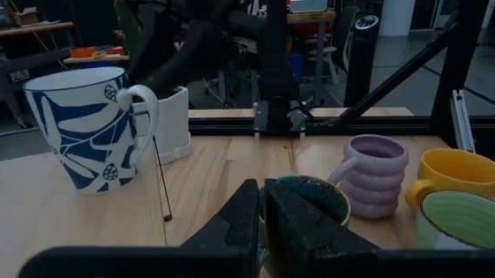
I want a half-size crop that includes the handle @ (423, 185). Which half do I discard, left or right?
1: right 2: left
2
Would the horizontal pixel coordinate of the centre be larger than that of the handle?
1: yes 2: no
2
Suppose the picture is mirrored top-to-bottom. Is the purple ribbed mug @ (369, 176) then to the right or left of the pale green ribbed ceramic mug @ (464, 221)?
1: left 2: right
1
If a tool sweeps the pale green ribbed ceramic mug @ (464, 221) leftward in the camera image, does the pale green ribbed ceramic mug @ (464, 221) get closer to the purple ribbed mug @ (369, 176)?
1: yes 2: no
1
